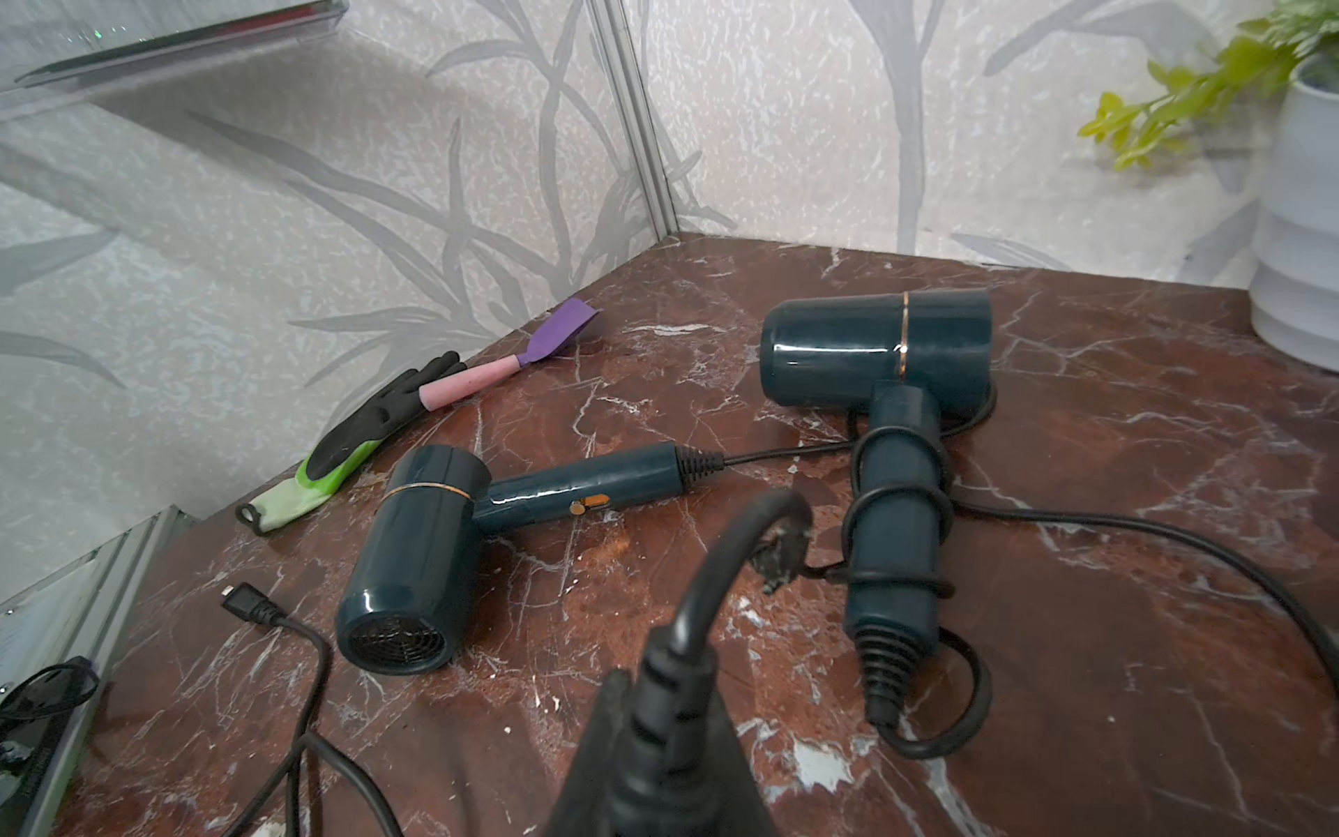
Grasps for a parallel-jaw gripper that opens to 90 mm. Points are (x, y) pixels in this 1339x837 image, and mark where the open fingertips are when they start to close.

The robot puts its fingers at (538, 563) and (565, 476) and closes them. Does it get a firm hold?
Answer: Yes

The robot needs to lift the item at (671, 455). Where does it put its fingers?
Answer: [[508, 470], [532, 543]]

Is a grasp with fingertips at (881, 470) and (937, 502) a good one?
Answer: No

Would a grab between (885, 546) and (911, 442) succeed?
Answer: No

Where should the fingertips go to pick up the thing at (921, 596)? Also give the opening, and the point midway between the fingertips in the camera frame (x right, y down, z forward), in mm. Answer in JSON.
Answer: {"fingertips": [[829, 483], [981, 497]], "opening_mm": 66, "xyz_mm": [120, 31, 229]}

